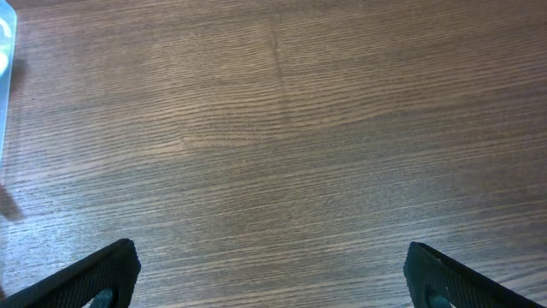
I want to know how far the point at (x=326, y=156) is from the point at (x=518, y=205). Answer in meters. Digits only.
0.129

From the camera, how far is the point at (x=377, y=217)? Answer in meters. Digits only.
0.176

Give me the range from the camera to the point at (x=326, y=156). Answer in meters. Digits only.
0.188

